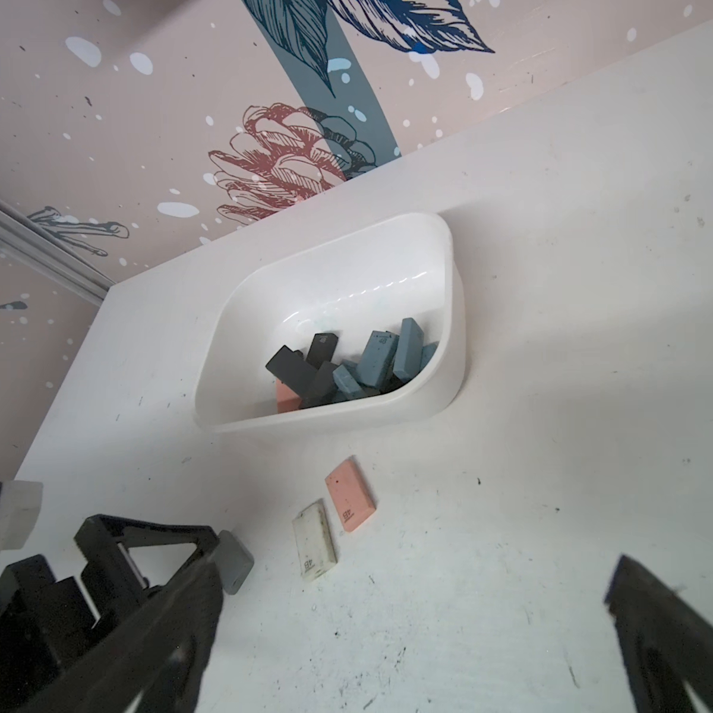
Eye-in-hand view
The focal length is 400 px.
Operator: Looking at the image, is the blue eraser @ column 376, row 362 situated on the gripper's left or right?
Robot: left
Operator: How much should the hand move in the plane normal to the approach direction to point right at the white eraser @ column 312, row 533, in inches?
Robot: 3 to the left, 6 down
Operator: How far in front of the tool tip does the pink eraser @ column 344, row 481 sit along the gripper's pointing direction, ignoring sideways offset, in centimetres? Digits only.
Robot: 17
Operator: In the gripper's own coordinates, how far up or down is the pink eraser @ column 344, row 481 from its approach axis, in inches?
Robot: 5 down
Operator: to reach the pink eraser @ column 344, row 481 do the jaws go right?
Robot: No
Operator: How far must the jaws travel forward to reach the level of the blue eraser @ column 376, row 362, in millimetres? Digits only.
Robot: 220
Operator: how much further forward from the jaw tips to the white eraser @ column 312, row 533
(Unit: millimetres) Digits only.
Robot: 149
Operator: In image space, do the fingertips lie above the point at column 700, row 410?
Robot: No
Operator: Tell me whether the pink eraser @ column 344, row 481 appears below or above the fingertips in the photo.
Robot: Above
